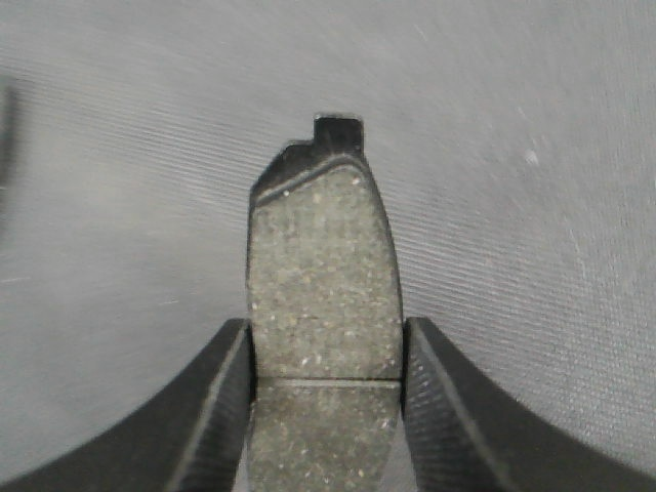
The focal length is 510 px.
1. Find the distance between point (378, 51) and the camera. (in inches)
about 8.5 in
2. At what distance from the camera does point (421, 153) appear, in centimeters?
about 21.0 cm
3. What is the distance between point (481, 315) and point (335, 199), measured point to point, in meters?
about 0.115 m
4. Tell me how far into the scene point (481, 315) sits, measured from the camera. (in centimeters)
about 20.1 cm
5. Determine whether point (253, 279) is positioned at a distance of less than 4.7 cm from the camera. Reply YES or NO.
NO
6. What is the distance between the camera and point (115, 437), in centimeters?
about 7.1 cm
